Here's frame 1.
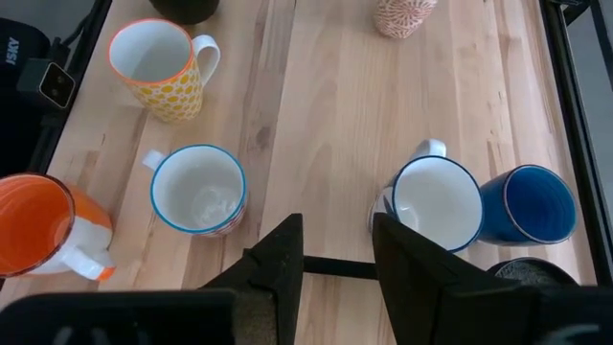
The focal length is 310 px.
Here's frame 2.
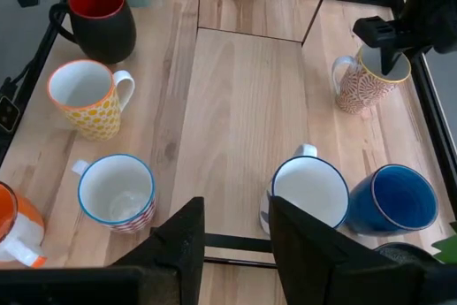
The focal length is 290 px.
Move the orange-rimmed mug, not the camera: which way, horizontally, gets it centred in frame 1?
right
